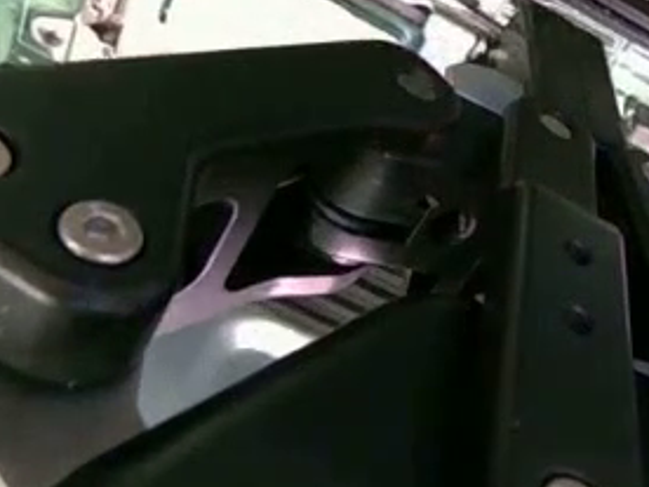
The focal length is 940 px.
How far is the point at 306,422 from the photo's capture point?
7.4 centimetres

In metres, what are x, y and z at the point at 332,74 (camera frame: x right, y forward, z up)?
(0.001, 0.108, 0.020)

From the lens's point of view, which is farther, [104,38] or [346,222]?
[104,38]

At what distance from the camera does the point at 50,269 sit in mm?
74

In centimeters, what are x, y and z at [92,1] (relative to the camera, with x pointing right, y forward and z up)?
(-4.6, 19.0, 4.8)

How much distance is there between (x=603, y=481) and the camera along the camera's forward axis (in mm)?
68

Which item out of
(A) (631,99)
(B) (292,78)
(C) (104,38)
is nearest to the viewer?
(B) (292,78)

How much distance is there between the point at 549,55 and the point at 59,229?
0.278ft

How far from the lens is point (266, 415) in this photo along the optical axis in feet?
0.24

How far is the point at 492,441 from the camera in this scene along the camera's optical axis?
69 millimetres

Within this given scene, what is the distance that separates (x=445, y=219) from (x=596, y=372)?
41mm

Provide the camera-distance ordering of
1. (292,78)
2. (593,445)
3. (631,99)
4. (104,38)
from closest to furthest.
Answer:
(593,445), (292,78), (631,99), (104,38)

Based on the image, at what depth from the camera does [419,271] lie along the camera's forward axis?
116 millimetres

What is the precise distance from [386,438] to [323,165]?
1.59 inches

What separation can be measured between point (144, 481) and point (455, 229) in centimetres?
5.9

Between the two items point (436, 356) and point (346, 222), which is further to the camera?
point (346, 222)

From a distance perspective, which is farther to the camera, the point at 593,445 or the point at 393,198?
the point at 393,198

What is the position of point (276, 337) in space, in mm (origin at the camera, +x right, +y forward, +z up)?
(-12, 269, -25)

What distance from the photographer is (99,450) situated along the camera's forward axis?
77 millimetres

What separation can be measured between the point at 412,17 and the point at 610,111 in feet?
0.17

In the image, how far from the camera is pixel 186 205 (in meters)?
0.08

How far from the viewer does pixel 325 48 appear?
0.11 metres
